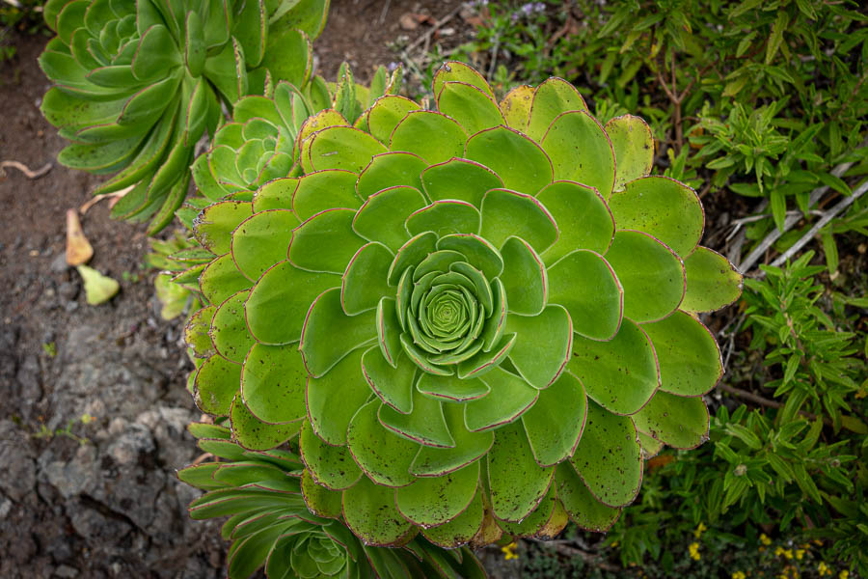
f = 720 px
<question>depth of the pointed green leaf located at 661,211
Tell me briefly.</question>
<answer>Around 41.5 cm.</answer>
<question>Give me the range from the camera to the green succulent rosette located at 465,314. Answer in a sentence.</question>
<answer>Its depth is about 42.2 cm.</answer>
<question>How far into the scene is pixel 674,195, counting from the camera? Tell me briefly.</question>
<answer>Around 40.7 cm.</answer>
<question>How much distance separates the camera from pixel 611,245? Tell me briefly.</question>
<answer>Roughly 41.3 cm.</answer>
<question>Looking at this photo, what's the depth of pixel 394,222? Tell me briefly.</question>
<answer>Somewhere near 41.9 cm.</answer>
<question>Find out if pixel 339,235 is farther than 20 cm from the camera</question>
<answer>yes</answer>
